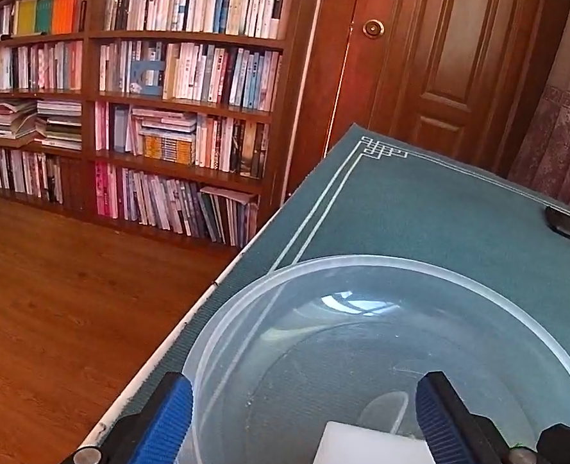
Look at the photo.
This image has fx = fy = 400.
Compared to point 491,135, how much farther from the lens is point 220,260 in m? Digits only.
0.22
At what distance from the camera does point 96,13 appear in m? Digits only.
1.22
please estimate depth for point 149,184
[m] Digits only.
1.51
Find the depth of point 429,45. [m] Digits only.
1.19
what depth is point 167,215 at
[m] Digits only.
1.55
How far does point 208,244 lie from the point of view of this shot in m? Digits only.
1.56
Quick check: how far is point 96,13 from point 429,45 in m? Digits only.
1.22
